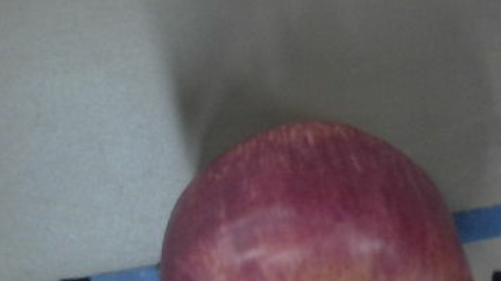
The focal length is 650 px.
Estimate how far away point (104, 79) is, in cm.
18.9
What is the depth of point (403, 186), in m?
0.144
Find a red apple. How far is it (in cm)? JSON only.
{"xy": [315, 276], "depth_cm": 12.8}
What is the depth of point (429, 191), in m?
0.158
